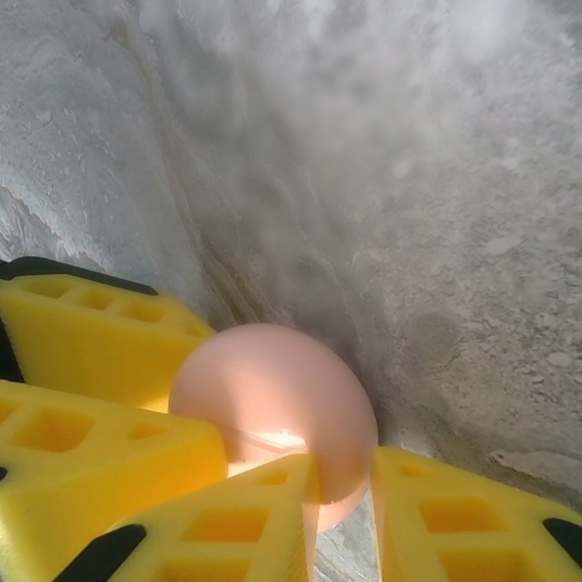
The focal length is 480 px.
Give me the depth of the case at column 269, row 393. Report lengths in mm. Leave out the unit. 93
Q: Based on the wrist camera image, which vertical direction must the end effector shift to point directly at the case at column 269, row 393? up
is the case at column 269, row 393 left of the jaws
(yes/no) Yes
